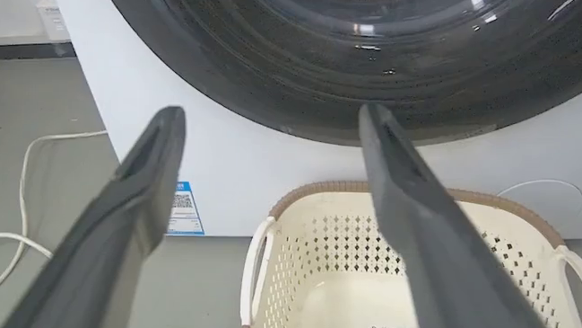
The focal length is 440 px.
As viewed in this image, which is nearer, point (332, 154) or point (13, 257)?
point (332, 154)

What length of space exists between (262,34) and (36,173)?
614 millimetres

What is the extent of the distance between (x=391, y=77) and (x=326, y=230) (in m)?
0.236

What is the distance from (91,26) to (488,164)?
0.439 m

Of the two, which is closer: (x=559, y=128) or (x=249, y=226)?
(x=559, y=128)

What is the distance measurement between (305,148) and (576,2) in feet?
0.944

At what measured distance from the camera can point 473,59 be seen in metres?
0.366

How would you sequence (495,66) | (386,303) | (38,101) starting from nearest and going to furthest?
(495,66) < (386,303) < (38,101)

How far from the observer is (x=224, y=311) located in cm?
58.6

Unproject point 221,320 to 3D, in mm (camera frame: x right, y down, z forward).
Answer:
(-86, 192, 579)

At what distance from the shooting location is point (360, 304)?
0.575 m

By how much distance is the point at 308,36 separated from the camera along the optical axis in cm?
39.2

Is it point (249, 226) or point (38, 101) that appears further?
point (38, 101)

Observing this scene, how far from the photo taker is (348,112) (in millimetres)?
403

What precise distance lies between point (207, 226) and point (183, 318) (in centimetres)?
11.4

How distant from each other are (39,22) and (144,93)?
30.69 inches

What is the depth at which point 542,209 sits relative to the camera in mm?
545

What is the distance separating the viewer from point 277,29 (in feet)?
1.258

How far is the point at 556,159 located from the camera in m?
0.485

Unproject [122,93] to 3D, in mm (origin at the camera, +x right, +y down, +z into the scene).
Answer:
(-178, -73, 454)

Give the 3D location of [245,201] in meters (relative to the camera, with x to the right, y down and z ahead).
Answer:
(-0.058, 0.047, 0.568)

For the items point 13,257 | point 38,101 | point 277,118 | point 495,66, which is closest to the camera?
point 495,66

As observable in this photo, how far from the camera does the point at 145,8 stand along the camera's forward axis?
0.350 m
